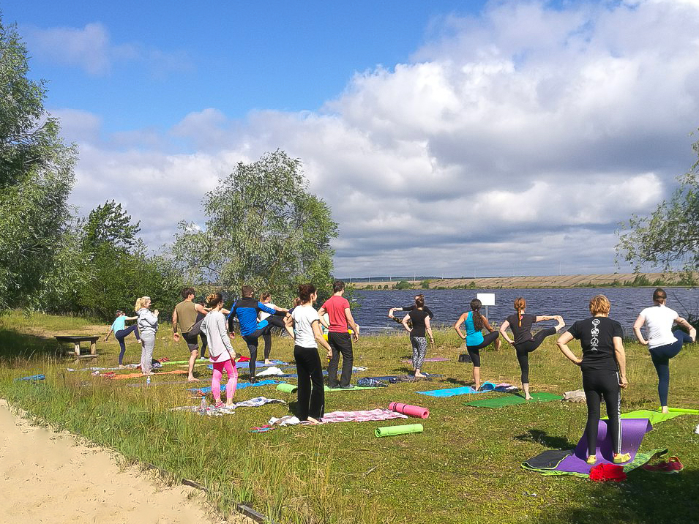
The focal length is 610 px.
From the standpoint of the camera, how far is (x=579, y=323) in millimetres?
6767

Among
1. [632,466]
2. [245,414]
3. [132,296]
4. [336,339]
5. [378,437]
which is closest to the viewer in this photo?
[632,466]

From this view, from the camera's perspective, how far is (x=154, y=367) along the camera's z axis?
16080 millimetres

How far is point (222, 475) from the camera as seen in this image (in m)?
6.12

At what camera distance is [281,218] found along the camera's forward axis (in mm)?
35554

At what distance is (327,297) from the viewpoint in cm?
3913

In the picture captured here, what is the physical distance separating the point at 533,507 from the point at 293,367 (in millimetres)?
11024

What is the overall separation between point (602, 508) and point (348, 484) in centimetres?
238

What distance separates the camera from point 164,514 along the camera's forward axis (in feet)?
18.4

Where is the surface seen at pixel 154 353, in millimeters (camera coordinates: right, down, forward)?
(-6579, 3107, 20932)

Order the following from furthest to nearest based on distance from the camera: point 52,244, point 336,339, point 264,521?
point 52,244 > point 336,339 > point 264,521

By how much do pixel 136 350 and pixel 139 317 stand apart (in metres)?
8.49

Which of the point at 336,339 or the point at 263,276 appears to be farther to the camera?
the point at 263,276

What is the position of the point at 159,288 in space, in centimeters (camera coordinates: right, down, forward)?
(-1298, 183, 4239)

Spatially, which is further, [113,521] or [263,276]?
[263,276]

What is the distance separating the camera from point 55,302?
2062 cm

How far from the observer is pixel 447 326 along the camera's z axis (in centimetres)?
3142

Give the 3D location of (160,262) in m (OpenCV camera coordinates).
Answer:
(-10.37, 0.02, 34.03)

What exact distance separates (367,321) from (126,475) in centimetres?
5104

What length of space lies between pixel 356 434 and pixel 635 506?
151 inches

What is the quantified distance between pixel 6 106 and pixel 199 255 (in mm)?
18186

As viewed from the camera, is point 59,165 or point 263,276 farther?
point 263,276

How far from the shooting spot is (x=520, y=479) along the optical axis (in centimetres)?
638
